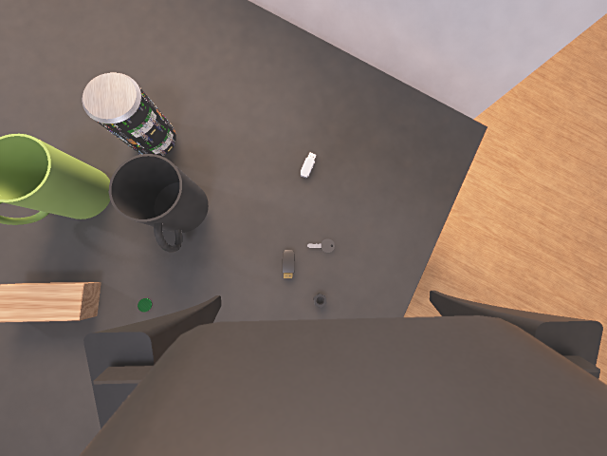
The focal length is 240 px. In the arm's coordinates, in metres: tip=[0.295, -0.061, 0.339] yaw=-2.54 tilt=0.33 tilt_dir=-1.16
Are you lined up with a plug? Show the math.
Plug: at (288, 263)
Spot straight below the gripper: (300, 275)
Offset right in the image ~ -0.019 m
Offset up in the image ~ 0.020 m
Image right, in the arm's axes = (cos(yaw), sin(yaw)) = (cos(-2.54), sin(-2.54)) = (-0.824, -0.566)
Image up, in the arm's axes = (-sin(yaw), cos(yaw)) = (0.566, -0.824)
Move = offset right * image right + offset up * image up = -0.019 * (-0.824, -0.566) + 0.020 * (0.566, -0.824) = (0.027, -0.006) m
New position = tip + move = (0.295, -0.061) + (0.027, -0.006) = (0.322, -0.067) m
Distance to move = sqrt(0.027**2 + (-0.006)**2) = 0.028 m
Lined up (within 0.02 m)? 0.028 >= 0.02, so no
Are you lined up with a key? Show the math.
Key: at (323, 245)
Spot straight below the gripper: (300, 275)
Offset right in the image ~ 0.041 m
Offset up in the image ~ 0.049 m
Image right, in the arm's axes = (cos(yaw), sin(yaw)) = (cos(-2.54), sin(-2.54)) = (-0.824, -0.566)
Image up, in the arm's axes = (-sin(yaw), cos(yaw)) = (0.566, -0.824)
Move = offset right * image right + offset up * image up = 0.041 * (-0.824, -0.566) + 0.049 * (0.566, -0.824) = (-0.006, -0.064) m
New position = tip + move = (0.295, -0.061) + (-0.006, -0.064) = (0.289, -0.125) m
Distance to move = sqrt((-0.006)**2 + (-0.064)**2) = 0.064 m
Lined up (within 0.02 m)? 0.064 >= 0.02, so no
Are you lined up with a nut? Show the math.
Nut: at (321, 304)
Spot straight below the gripper: (300, 275)
Offset right in the image ~ 0.034 m
Offset up in the image ~ -0.045 m
Image right, in the arm's axes = (cos(yaw), sin(yaw)) = (cos(-2.54), sin(-2.54)) = (-0.824, -0.566)
Image up, in the arm's axes = (-sin(yaw), cos(yaw)) = (0.566, -0.824)
Move = offset right * image right + offset up * image up = 0.034 * (-0.824, -0.566) + (-0.045) * (0.566, -0.824) = (-0.053, 0.018) m
New position = tip + move = (0.295, -0.061) + (-0.053, 0.018) = (0.242, -0.043) m
Distance to move = sqrt((-0.053)**2 + 0.018**2) = 0.056 m
Lined up (within 0.02 m)? 0.056 >= 0.02, so no
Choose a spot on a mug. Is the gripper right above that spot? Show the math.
Mug: at (155, 194)
Spot straight below the gripper: (300, 275)
Offset right in the image ~ -0.236 m
Offset up in the image ~ 0.137 m
Image right, in the arm's axes = (cos(yaw), sin(yaw)) = (cos(-2.54), sin(-2.54)) = (-0.824, -0.566)
Image up, in the arm's axes = (-sin(yaw), cos(yaw)) = (0.566, -0.824)
Move = offset right * image right + offset up * image up = -0.236 * (-0.824, -0.566) + 0.137 * (0.566, -0.824) = (0.272, 0.021) m
New position = tip + move = (0.295, -0.061) + (0.272, 0.021) = (0.567, -0.040) m
Distance to move = sqrt(0.272**2 + 0.021**2) = 0.273 m
Lined up (within 0.02 m)? 0.273 >= 0.02, so no
